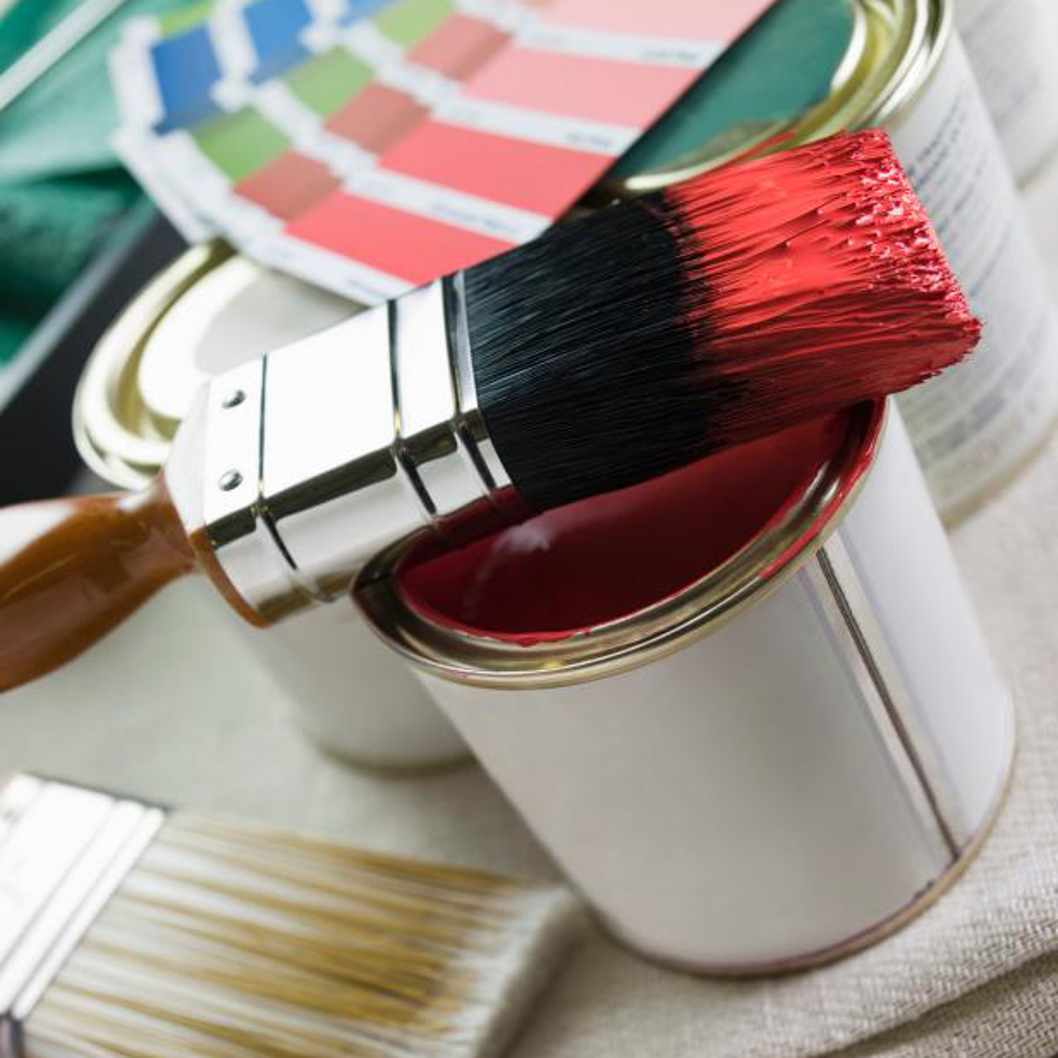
Operator: Estimate depth: the open paint can at (727, 693). Report lengths in centimetres. Tell me briefly.
Robot: I'd estimate 35 cm.
Operator: Am I right that the green color swatch at (239, 143) is closer to the camera than the red color swatch at (392, 237), or not?
Robot: no
Operator: Estimate the real-world distance between the green color swatch at (239, 143) and the open paint can at (727, 693). Report lengths in centimetres. Tell me briefly.
Robot: Just about 24 cm.
Operator: Which object lies further away from the lens, the spot at pixel (1031, 607) or the spot at pixel (16, 72)? Tell me briefly.
Robot: the spot at pixel (16, 72)
Operator: distance camera the spot at pixel (122, 871)
Report lengths in centimetres. Tell me briefly.
Robot: Maybe 45 cm.
